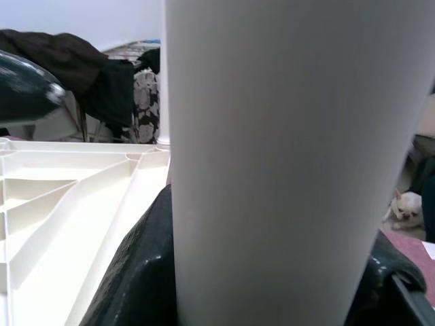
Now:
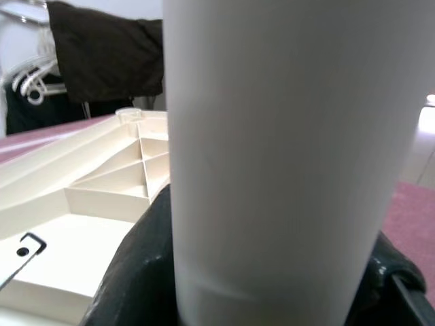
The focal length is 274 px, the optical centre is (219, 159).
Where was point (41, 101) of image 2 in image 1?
out of view
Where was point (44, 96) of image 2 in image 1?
out of view
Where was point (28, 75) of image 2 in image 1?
out of view
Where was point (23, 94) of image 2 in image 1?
out of view
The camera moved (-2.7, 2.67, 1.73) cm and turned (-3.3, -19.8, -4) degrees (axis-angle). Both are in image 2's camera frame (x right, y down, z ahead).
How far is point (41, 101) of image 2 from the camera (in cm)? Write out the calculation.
In image 1: out of view, so can't triangulate
Depth by eye: about 76.5 cm
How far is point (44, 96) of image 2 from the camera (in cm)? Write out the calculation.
In image 1: out of view, so can't triangulate
Depth by eye: about 76.9 cm
